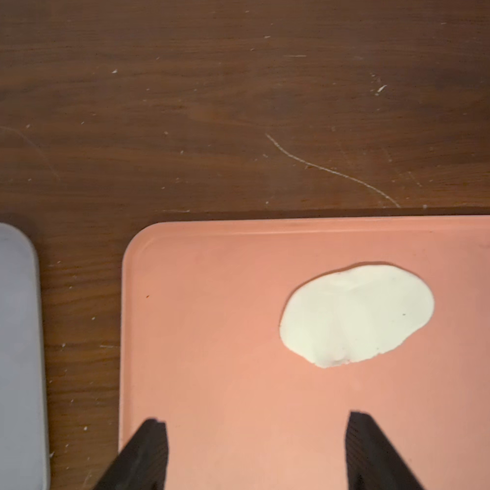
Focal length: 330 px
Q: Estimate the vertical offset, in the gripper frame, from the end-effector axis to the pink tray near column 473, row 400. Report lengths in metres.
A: In the end effector's frame, the vertical correction needed to align with the pink tray near column 473, row 400 is 0.164 metres down.
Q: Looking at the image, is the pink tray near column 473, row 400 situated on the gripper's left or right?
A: Relative to the gripper, the pink tray near column 473, row 400 is on the right.
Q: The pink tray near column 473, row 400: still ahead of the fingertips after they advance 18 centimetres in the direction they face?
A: No
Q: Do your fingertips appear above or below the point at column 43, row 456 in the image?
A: In the image, the fingertips are above the point at column 43, row 456.
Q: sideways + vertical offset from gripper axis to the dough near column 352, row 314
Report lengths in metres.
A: The in-plane displacement from the gripper axis to the dough near column 352, row 314 amounts to 0.098 metres right and 0.107 metres down.
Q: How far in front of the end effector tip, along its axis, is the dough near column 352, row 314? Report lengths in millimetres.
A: Counting only the direction the gripper points, the dough near column 352, row 314 is ahead of the jaw tips by 158 millimetres.
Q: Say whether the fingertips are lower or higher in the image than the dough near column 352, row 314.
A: In the image, the fingertips appear lower than the dough near column 352, row 314.
